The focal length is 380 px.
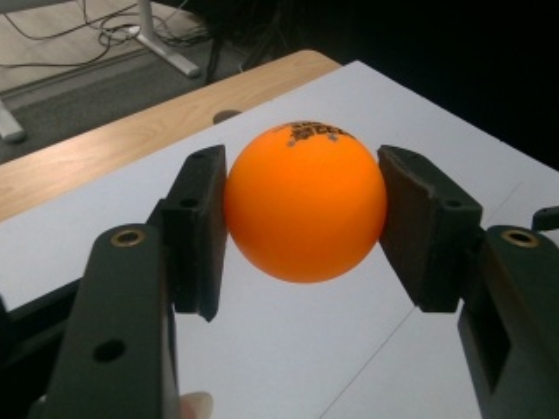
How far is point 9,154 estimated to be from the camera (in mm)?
1320

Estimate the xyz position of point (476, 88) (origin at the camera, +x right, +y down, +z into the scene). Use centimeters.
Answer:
(55.4, -34.2, 106.6)

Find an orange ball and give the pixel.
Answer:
(304, 203)

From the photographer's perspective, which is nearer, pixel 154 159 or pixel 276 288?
pixel 276 288

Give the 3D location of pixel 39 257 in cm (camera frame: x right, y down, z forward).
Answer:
(-20.3, 4.1, 31.8)

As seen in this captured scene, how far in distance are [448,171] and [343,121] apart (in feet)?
0.47

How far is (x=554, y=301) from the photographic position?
0.199ft

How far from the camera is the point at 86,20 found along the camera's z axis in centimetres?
203.7

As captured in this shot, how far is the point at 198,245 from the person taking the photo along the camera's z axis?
0.265ft

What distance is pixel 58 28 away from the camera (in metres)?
1.95

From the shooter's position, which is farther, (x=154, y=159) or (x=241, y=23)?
(x=241, y=23)

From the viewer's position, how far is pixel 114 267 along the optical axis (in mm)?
67

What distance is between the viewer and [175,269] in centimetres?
8.3

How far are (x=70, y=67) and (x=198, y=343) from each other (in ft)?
6.14

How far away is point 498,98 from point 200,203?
3.778 feet

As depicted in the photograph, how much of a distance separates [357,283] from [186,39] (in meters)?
2.01

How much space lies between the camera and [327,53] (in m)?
1.53

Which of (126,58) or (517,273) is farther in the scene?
(126,58)
